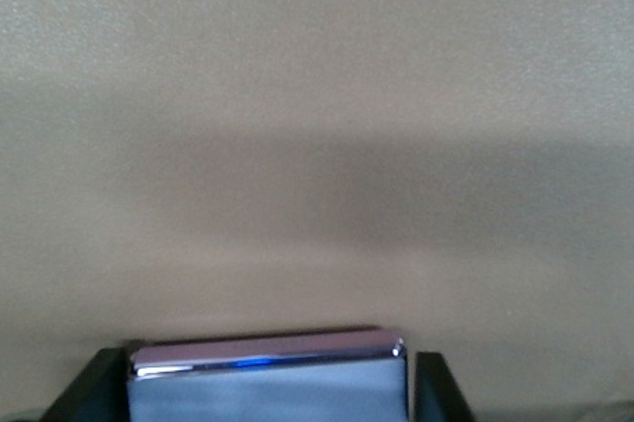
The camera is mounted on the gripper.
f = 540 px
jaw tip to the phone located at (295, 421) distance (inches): 0.9
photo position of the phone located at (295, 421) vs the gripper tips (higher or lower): lower
